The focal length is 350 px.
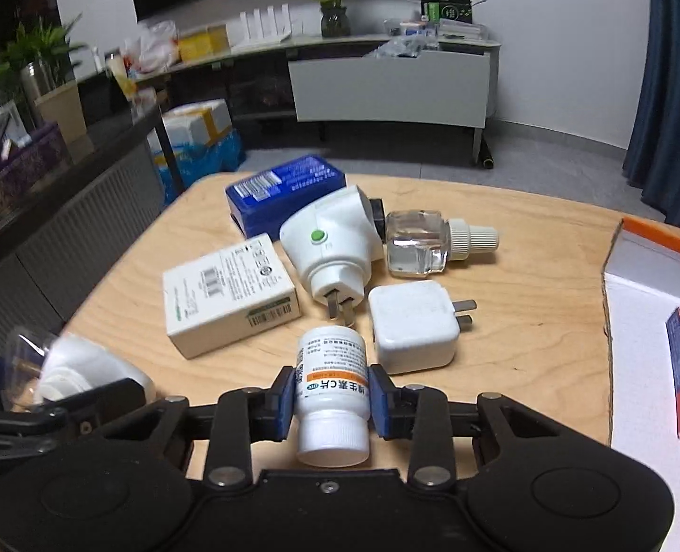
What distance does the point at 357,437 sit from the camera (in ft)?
0.359

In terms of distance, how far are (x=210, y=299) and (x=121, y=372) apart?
66 mm

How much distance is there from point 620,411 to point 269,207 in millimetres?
260

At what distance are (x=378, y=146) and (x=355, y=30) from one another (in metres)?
0.501

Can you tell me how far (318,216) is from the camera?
0.638ft

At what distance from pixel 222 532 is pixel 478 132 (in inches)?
47.92

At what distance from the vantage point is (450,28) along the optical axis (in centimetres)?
95.5

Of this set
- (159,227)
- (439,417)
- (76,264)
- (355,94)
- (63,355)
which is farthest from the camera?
(355,94)

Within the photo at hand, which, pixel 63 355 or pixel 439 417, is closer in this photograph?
pixel 439 417

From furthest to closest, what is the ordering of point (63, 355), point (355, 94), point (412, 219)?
point (355, 94)
point (412, 219)
point (63, 355)

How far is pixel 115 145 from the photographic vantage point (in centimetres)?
38.8

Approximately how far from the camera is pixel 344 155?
1.228m

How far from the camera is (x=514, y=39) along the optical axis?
1017 millimetres

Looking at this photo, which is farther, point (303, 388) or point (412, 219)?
point (412, 219)

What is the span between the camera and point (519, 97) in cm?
119.1

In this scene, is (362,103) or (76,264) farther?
(362,103)

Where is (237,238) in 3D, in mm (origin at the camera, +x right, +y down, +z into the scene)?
(-81, -30, 269)

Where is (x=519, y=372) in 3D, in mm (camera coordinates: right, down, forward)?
(94, 49, 162)

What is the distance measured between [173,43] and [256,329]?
1504mm

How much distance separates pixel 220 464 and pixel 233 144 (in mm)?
1305

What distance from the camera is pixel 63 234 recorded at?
1.247ft

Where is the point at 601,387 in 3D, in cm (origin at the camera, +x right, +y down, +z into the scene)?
(14.4, 5.9, 14.6)

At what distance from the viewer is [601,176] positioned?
1088 mm
